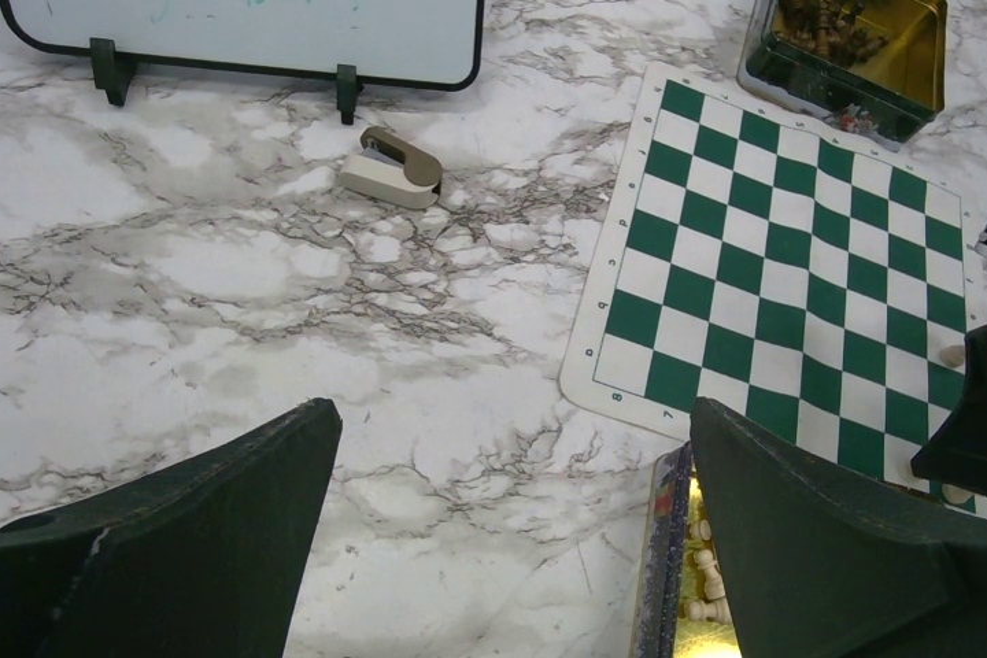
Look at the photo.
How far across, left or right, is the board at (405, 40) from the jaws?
Roughly 8.6 cm to the left for the board at (405, 40).
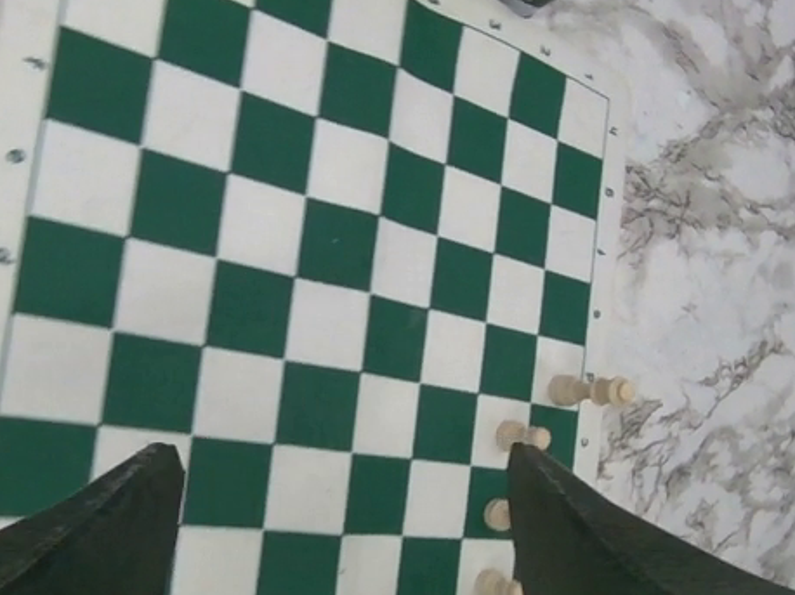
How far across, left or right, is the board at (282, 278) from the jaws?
Roughly 3.4 cm to the left for the board at (282, 278).
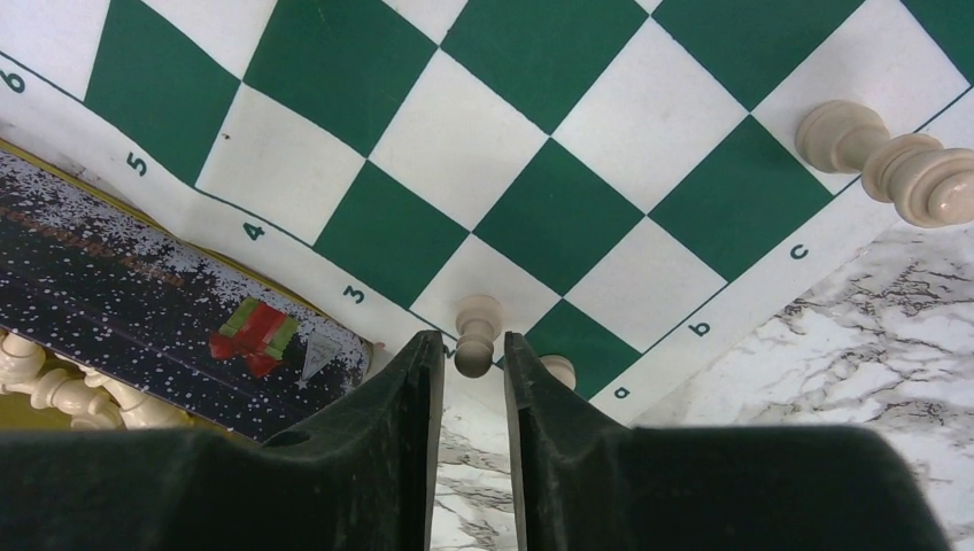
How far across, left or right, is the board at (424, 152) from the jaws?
Roughly 1.3 cm to the left for the board at (424, 152).
